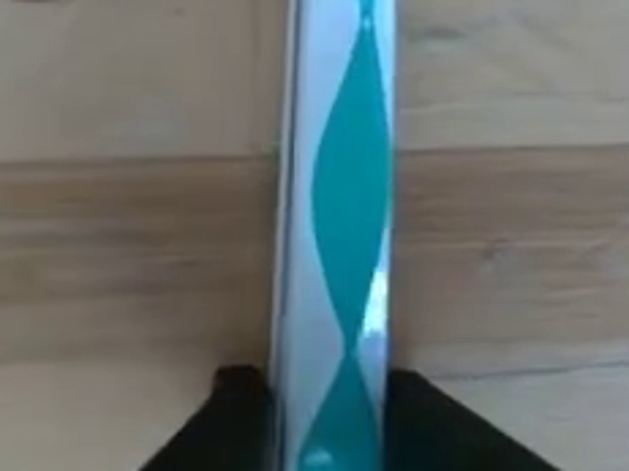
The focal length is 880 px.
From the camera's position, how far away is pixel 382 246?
90 mm

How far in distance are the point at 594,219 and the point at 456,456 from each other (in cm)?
3.1

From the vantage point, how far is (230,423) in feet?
0.288

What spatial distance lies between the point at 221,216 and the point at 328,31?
2.2 cm

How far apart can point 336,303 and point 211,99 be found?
0.024 meters

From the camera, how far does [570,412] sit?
0.357 ft

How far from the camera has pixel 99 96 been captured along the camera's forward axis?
82 mm

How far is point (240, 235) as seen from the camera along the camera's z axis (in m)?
0.091

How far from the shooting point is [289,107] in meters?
0.084

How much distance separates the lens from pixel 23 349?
9.3cm

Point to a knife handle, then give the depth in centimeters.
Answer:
(339, 159), 8.5 centimeters

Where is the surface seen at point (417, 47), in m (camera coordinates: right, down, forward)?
(0.010, -0.018, 0.085)

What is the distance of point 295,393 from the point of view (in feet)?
0.310

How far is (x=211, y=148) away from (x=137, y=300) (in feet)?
0.061

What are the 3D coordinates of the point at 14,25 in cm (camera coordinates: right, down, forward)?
(-2.7, -1.9, 7.8)
